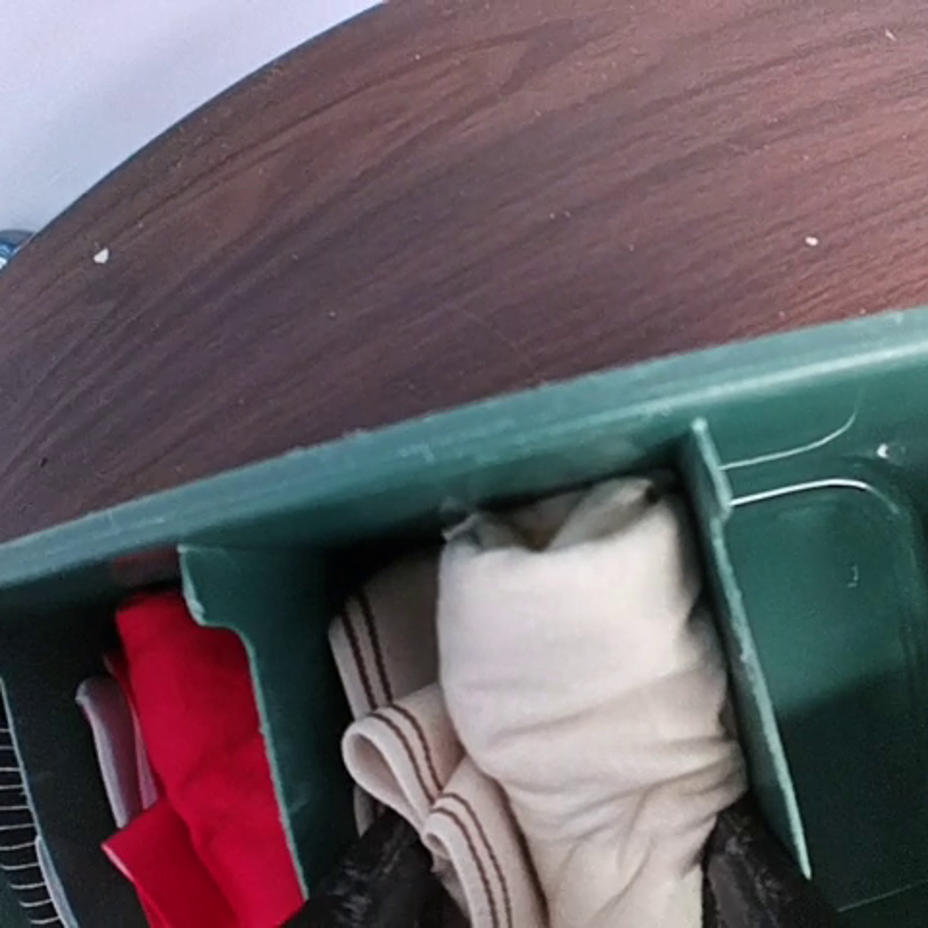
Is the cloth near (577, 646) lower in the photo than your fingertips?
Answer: No.
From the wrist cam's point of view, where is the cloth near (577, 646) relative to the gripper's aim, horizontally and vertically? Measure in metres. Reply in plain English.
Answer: Move 0.001 meters to the right and 0.038 meters up to align with the cloth near (577, 646).
